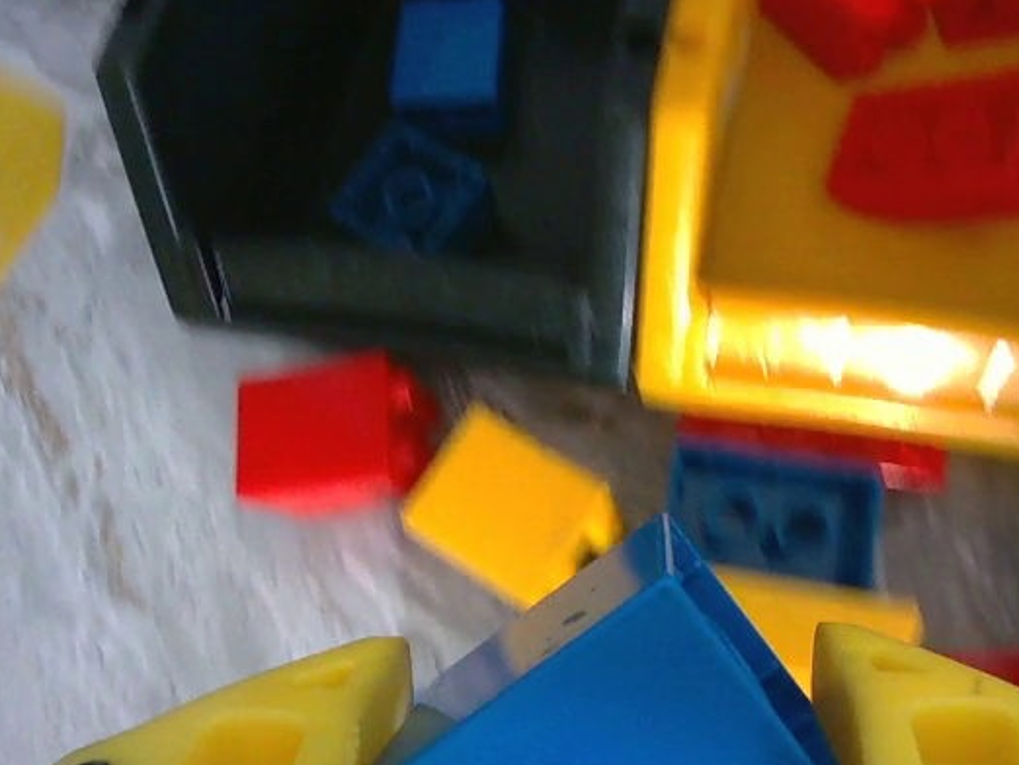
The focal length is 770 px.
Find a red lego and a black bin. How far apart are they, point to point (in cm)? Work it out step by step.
Red lego: at (332, 436), depth ≈ 18.2 cm
Black bin: at (246, 61), depth ≈ 19.5 cm
Difference in the image plane ≈ 10.0 cm
Depth difference = 19.5 - 18.2 = 1.3 cm
Total distance = sqrt(difference in the image plane^2 + depth difference^2) = sqrt(10.0^2 + 1.3^2) = 10.1 cm
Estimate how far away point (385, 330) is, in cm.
18.7
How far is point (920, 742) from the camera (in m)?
0.07
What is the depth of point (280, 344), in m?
0.23
